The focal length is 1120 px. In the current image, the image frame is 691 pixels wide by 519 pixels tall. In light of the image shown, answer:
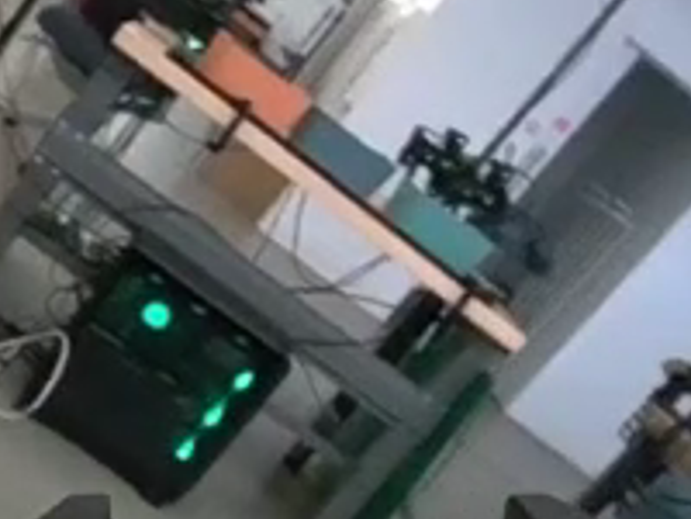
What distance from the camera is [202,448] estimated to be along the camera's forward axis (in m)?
2.155

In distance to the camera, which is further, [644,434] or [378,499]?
[644,434]

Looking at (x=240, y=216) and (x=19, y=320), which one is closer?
(x=19, y=320)

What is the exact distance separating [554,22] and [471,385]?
1.721 m

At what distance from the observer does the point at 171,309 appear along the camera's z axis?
2113 mm

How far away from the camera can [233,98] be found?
215.9 cm

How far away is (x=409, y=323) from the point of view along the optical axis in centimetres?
254.5

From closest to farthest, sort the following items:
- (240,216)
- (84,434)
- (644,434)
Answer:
(84,434) < (240,216) < (644,434)

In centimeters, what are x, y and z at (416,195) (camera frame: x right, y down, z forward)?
(13.8, -12.8, 237.1)

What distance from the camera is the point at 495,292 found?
2.371 m

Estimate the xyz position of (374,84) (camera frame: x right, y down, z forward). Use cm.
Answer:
(8.0, -55.0, 366.8)

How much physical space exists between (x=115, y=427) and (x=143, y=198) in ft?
1.462

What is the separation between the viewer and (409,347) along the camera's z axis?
245.0 centimetres

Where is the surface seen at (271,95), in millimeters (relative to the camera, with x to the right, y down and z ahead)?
(-150, -313, 2190)

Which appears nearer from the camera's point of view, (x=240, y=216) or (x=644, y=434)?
(x=240, y=216)

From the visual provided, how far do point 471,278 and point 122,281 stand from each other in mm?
724

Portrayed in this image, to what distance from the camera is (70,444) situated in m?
2.157

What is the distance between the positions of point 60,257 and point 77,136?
248mm

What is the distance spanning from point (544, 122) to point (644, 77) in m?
0.346

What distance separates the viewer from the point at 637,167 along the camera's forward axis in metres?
3.897

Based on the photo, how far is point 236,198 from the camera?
2491mm

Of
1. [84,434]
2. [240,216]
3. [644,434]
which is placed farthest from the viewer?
[644,434]

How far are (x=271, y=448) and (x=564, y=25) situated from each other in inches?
67.04
